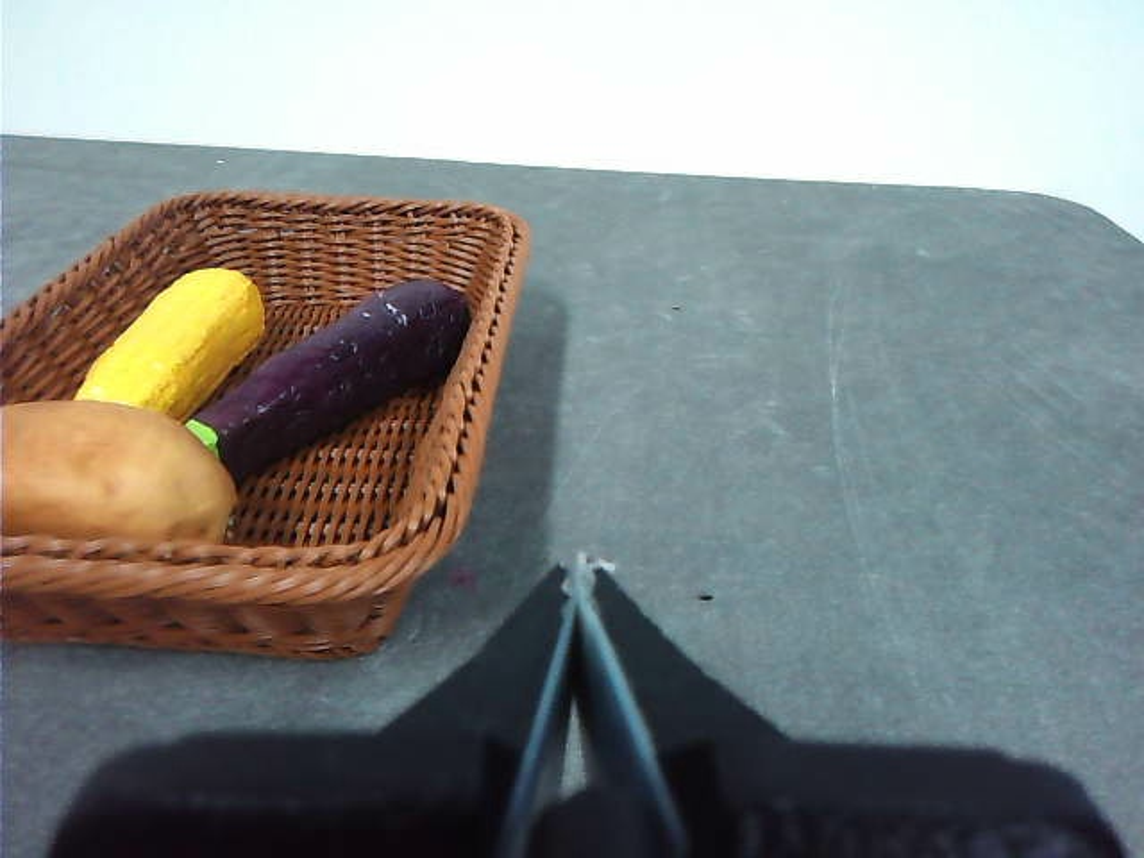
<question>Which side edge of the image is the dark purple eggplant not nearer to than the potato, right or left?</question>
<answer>left</answer>
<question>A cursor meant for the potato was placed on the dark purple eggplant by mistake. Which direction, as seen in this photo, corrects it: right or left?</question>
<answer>left</answer>
